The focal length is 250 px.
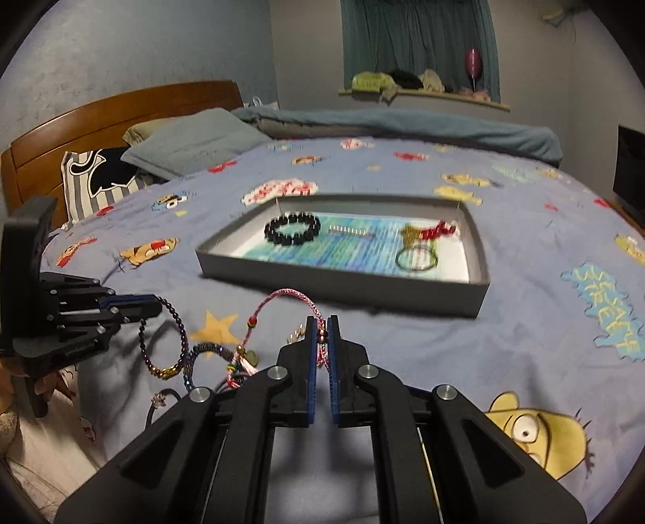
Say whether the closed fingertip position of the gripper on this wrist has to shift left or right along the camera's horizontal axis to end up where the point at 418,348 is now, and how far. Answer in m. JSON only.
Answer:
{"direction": "right", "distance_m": 0.066}

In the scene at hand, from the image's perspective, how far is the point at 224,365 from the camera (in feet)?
0.57

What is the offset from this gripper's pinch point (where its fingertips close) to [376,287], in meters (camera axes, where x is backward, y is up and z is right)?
(-0.056, 0.019, 0.042)

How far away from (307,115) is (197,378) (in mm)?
1346

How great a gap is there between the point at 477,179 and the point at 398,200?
343mm

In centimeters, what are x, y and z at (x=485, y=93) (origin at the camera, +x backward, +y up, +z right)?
(-149.1, 158.4, 154.2)

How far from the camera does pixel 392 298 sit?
185 mm

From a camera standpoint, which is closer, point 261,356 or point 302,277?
point 261,356

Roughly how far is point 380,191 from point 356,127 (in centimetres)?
82.7

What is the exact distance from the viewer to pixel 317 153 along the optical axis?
814 millimetres

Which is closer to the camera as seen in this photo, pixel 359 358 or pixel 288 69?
pixel 359 358

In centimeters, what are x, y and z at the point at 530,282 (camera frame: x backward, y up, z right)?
(-18.8, -1.9, 21.9)

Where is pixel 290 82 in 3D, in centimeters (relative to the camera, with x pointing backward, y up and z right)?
(-201.4, 185.5, -29.0)

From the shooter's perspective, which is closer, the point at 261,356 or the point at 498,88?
the point at 261,356

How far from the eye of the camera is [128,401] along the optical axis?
14.6 cm

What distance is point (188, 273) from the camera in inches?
10.94

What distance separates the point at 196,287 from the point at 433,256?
0.26 meters

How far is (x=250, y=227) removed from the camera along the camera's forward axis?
0.35 m

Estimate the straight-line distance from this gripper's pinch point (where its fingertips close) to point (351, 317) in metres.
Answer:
0.07

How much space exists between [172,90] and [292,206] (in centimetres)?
143.7

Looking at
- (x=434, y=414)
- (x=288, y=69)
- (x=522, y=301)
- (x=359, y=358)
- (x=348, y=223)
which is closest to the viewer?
(x=434, y=414)

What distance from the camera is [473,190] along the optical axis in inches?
16.76

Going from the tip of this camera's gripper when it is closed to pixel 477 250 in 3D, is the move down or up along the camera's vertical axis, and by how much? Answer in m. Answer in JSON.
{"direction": "up", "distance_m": 0.050}

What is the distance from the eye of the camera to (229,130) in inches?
41.92

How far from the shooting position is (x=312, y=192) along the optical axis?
48.0 centimetres

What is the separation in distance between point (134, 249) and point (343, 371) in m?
0.42

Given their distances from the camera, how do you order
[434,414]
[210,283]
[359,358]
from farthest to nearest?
[210,283] > [359,358] > [434,414]
